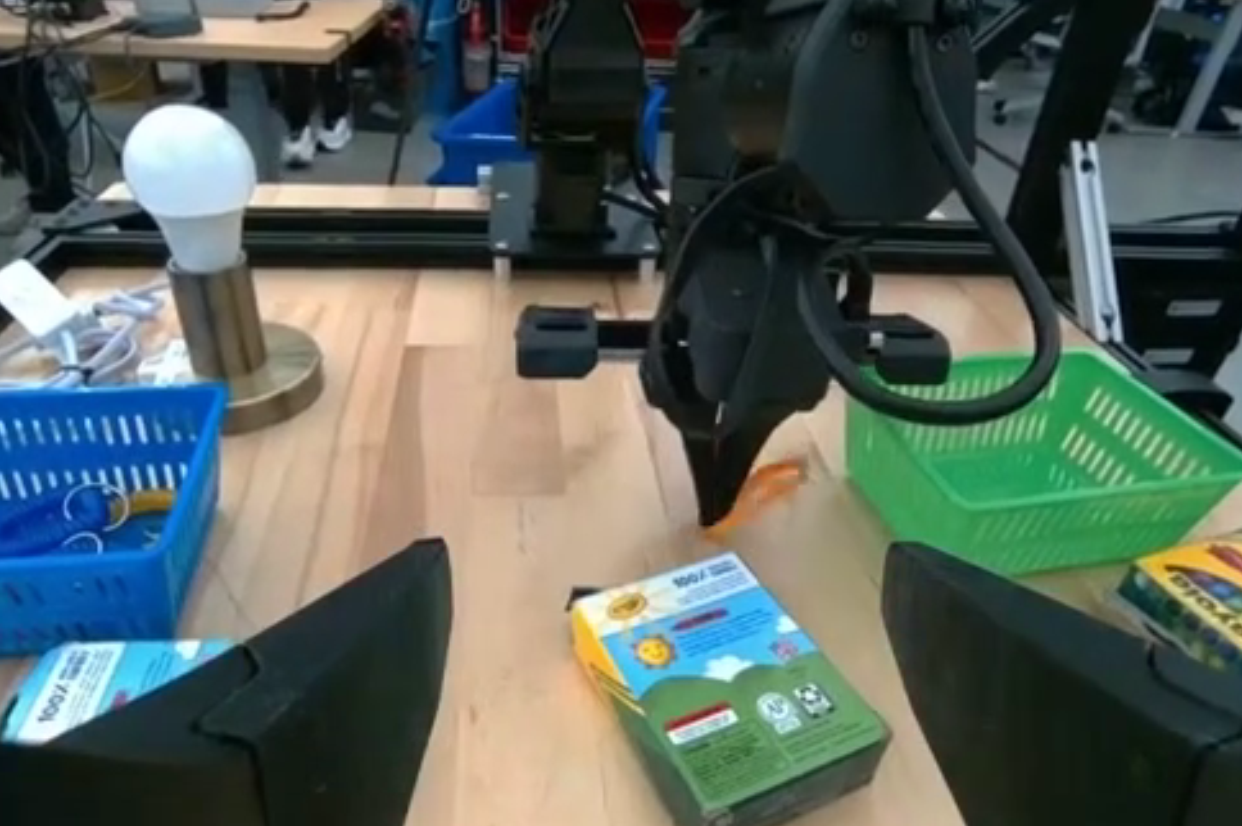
The true width of the box seen at <755, 732> is 7.3 cm.
In camera coordinates, the box seen at <755, 732> has a depth of 26.8 cm.
